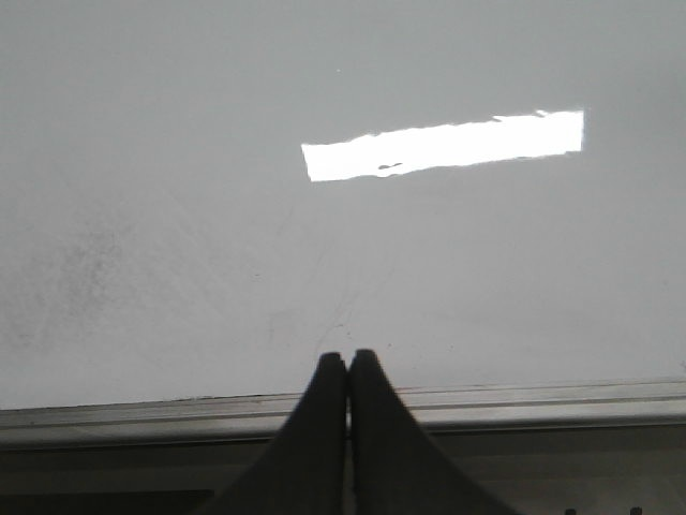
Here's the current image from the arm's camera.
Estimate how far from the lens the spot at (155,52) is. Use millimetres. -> 374 mm from the camera.
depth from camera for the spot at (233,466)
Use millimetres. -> About 311 mm.
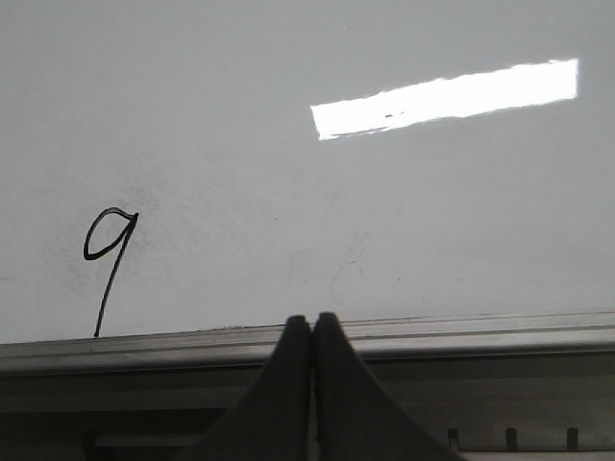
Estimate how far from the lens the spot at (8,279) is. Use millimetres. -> 356 mm from the camera.
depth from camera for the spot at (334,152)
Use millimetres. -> About 311 mm.
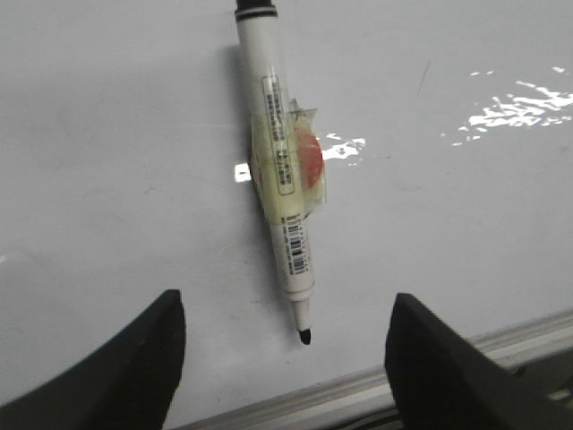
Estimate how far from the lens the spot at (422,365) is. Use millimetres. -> 90 mm from the camera.
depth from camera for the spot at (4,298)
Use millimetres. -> About 179 mm.
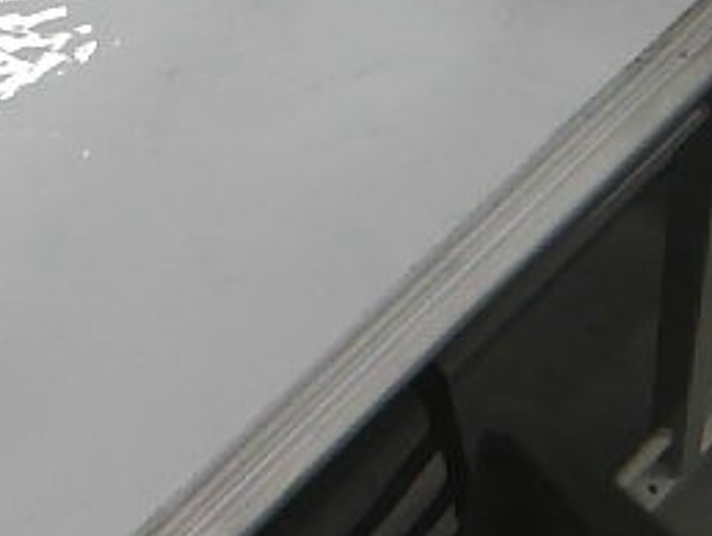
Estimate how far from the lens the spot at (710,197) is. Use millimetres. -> 569 mm from the camera.
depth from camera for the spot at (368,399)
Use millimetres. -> About 342 mm.
